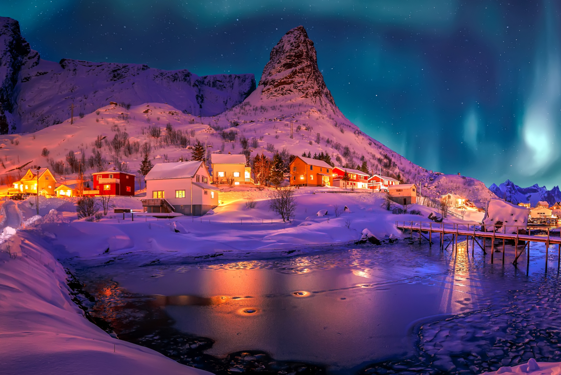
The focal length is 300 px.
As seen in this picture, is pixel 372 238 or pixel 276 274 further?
pixel 372 238

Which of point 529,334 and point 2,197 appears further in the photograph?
point 2,197

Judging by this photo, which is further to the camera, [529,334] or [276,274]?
[276,274]

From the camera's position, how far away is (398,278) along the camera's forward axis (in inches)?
771

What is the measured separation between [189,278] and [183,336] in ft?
30.8

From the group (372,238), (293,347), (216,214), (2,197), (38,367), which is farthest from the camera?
(2,197)

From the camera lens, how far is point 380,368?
861cm

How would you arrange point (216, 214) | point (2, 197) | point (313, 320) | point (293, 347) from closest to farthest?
point (293, 347)
point (313, 320)
point (216, 214)
point (2, 197)

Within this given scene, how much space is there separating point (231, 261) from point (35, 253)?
12.9 m

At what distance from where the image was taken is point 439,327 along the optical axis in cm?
1150

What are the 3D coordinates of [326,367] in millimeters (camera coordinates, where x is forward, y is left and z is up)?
(8562, -1321, -5152)

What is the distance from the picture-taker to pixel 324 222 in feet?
140

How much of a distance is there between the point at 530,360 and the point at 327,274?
14.5 m

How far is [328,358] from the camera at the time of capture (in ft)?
29.7

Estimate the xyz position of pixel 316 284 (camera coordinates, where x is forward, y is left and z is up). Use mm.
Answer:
(17969, -2139, -5838)

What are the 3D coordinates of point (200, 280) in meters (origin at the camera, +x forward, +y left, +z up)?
(18.75, 5.05, -5.85)

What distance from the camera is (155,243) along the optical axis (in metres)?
28.3

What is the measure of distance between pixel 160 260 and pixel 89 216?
18475 mm

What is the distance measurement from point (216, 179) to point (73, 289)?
5841 centimetres

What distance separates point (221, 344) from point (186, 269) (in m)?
13.2

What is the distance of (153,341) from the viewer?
10023 millimetres

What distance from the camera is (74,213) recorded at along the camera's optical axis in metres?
42.4

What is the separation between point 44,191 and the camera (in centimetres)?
7012
